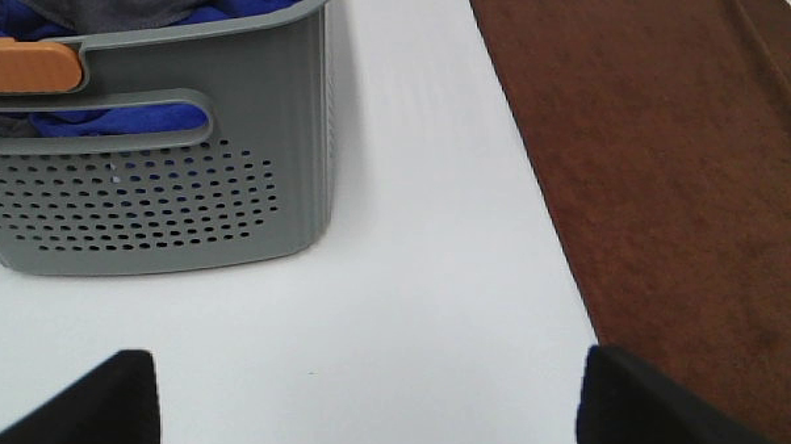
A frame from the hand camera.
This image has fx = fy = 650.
You point straight at the orange strip at (15, 66) after moving 0.149 meters to the left and 0.036 meters up.
